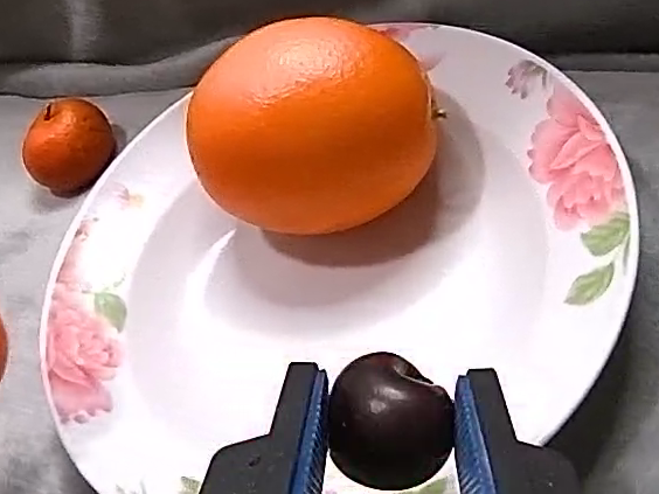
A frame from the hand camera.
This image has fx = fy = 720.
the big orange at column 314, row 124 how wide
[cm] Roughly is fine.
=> 7
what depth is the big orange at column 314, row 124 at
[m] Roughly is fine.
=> 0.19
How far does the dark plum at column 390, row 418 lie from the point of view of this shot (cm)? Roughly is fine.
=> 12
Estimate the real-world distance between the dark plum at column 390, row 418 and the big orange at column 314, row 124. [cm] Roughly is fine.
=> 9
